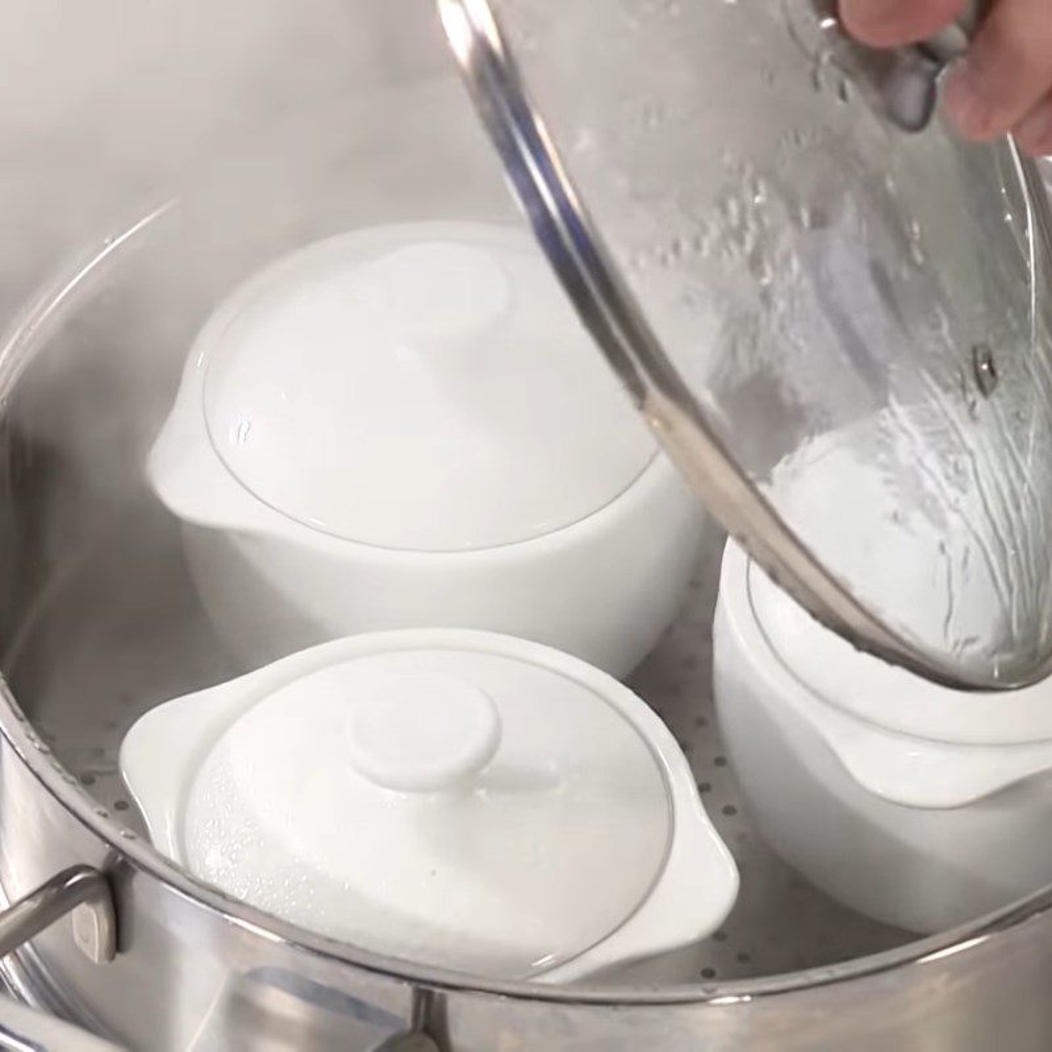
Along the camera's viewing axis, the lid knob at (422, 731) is fifty-seven centimetres out.
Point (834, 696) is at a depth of sixty-one centimetres.
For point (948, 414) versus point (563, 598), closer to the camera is point (948, 414).
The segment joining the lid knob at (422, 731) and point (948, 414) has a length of fourteen centimetres.
